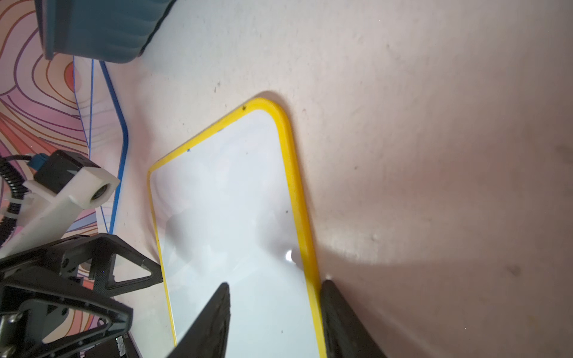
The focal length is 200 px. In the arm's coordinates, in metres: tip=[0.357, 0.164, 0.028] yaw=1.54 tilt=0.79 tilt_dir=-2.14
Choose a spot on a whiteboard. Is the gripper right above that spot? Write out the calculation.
Whiteboard: pixel (233, 230)
Spot straight below the gripper: (303, 275)
Gap right in the image ≈ -0.053 m
Gap up in the image ≈ 0.013 m
Image right, in the arm's axes = (cos(yaw), sin(yaw)) = (cos(1.54), sin(1.54)) = (0.031, 1.000)
Image up, in the arm's axes = (-sin(yaw), cos(yaw)) = (-1.000, 0.031)
Move = gap right × image right + gap up × image up = -0.053 × (0.031, 1.000) + 0.013 × (-1.000, 0.031) = (-0.015, -0.053) m
Goal = tip + move = (0.357, 0.164) + (-0.015, -0.053) = (0.342, 0.111) m
Distance to move = √((-0.015)² + (-0.053)²) = 0.055 m
Lined up (within 0.02 m)? 0.055 ≥ 0.02, so no
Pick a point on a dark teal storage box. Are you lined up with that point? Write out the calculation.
Dark teal storage box: pixel (106, 30)
Spot straight below the gripper: (303, 275)
Gap right in the image ≈ -0.149 m
Gap up in the image ≈ 0.152 m
Image right, in the arm's axes = (cos(yaw), sin(yaw)) = (cos(1.54), sin(1.54)) = (0.031, 1.000)
Image up, in the arm's axes = (-sin(yaw), cos(yaw)) = (-1.000, 0.031)
Move = gap right × image right + gap up × image up = -0.149 × (0.031, 1.000) + 0.152 × (-1.000, 0.031) = (-0.157, -0.144) m
Goal = tip + move = (0.357, 0.164) + (-0.157, -0.144) = (0.200, 0.020) m
Distance to move = √((-0.157)² + (-0.144)²) = 0.213 m
Lined up (within 0.02 m)? 0.213 ≥ 0.02, so no
